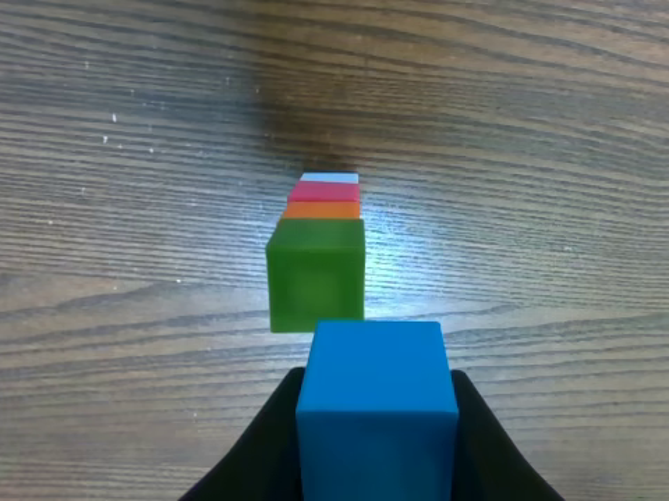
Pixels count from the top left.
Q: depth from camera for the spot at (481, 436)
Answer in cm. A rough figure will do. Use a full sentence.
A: The distance between the lens and the spot at (481, 436) is 7 centimetres.
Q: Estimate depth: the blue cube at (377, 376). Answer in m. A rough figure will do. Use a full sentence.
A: Looking through the camera, the blue cube at (377, 376) is about 0.08 metres away.
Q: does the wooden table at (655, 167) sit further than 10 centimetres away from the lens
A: Yes.
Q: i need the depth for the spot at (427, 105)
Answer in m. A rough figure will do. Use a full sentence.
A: The camera is separated from the spot at (427, 105) by 0.20 metres.
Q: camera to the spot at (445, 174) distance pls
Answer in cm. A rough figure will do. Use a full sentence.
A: From the lens, the spot at (445, 174) is about 21 centimetres away.
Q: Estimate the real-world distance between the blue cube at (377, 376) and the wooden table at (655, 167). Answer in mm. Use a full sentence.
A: The blue cube at (377, 376) and the wooden table at (655, 167) are 201 millimetres apart.
